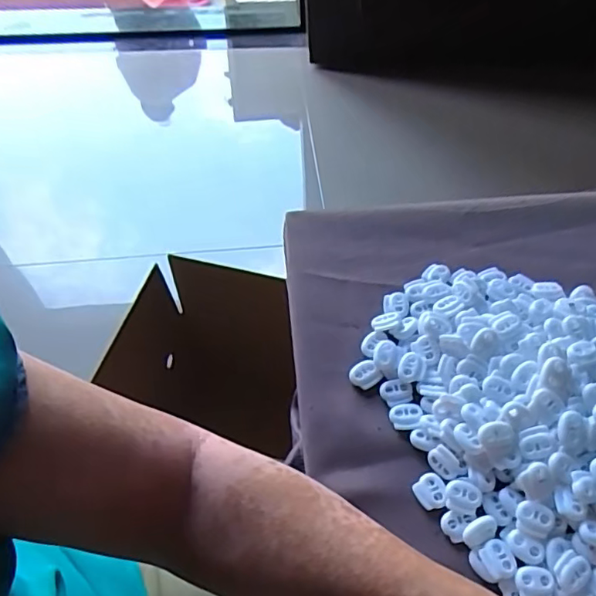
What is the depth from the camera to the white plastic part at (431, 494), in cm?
33.7
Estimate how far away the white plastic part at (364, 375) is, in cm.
37.7
